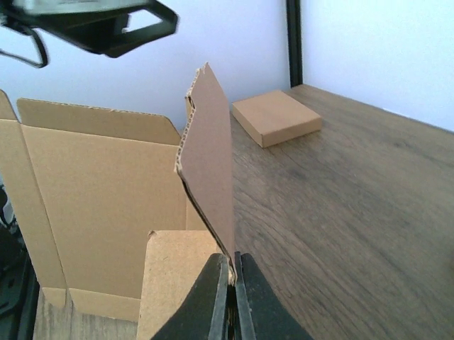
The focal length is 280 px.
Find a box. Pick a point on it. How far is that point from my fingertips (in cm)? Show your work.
Where the fingertips would meet: pixel (230, 269), depth ≈ 9.5 cm
Box: pixel (273, 118), depth ≈ 59.3 cm
Forward = object depth - fingertip depth = 59.3 - 9.5 = 49.8 cm
Right of the fingertips ≈ 10.1 cm
Down from the fingertips ≈ -14.4 cm
Distance = √(forward² + right² + down²) = √(49.8² + 10.1² + (-14.4)²) = 52.8 cm
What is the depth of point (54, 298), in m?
0.308
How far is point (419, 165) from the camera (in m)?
0.437
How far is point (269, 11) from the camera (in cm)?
74.0
